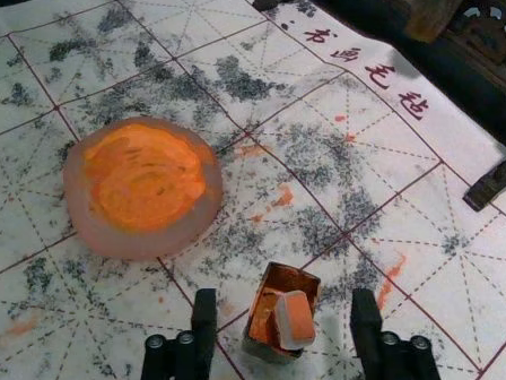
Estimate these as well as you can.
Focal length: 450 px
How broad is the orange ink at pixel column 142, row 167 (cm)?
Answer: 6.8 cm
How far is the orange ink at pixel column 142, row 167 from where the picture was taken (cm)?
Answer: 27.7 cm
